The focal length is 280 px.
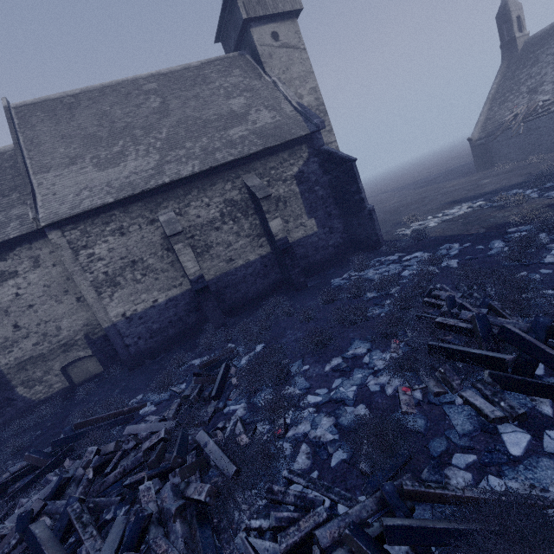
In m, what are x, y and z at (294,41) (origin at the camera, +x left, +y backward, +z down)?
(-1.03, -16.09, -13.70)

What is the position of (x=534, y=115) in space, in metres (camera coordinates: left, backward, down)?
(-19.44, -20.91, -12.18)

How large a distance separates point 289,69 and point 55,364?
19.4m

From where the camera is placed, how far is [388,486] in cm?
331

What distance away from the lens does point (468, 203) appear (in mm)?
16031

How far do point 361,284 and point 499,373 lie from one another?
631 centimetres

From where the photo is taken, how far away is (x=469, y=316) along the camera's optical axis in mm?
5590

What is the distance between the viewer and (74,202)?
1124 centimetres

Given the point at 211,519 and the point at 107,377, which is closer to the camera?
the point at 211,519

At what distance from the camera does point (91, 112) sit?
13.5 m

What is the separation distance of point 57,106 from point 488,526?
19.8m

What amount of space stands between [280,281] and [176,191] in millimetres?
6546

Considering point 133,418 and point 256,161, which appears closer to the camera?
point 133,418

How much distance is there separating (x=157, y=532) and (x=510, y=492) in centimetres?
463

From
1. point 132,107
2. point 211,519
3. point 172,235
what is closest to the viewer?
point 211,519

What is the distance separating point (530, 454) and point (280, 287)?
1157cm

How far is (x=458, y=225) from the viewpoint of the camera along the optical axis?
43.7ft

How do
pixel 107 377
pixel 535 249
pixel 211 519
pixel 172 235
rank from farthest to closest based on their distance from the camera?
pixel 107 377 → pixel 172 235 → pixel 535 249 → pixel 211 519

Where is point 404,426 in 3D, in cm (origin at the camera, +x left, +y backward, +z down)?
(-195, -422, 228)

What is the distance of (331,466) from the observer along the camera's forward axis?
14.2ft

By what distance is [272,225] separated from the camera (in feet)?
42.5

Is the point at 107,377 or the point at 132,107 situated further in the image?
the point at 132,107

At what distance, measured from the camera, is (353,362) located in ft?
21.7
